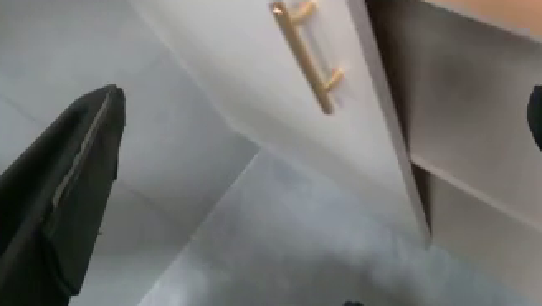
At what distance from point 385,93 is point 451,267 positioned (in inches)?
22.30

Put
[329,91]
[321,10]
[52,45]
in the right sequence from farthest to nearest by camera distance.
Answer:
[52,45], [329,91], [321,10]

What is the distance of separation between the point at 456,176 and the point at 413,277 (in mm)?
433

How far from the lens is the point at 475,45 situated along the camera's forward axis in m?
0.65

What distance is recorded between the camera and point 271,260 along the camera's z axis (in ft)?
3.54

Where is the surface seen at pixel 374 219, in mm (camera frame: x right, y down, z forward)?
(197, 124, 1041)

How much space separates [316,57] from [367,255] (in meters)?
0.61

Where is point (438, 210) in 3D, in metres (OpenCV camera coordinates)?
(0.264, 0.090, 0.855)

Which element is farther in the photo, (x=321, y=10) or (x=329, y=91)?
(x=329, y=91)

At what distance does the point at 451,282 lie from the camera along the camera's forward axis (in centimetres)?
94.5

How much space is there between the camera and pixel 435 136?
0.62 metres

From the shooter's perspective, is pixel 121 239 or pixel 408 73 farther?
pixel 121 239

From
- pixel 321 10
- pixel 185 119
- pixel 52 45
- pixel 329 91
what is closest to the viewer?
pixel 321 10

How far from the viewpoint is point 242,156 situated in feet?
3.75

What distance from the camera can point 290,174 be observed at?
114.5 cm

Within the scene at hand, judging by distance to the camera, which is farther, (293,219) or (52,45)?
(293,219)

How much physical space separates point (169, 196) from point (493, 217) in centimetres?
57.0

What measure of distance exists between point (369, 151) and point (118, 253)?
57.8 centimetres

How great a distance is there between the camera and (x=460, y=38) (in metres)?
0.66

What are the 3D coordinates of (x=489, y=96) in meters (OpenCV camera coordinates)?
(0.253, -0.065, 0.615)

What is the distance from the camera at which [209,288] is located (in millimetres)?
1102

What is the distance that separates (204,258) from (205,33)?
1.977 ft

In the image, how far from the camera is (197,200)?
1110 millimetres
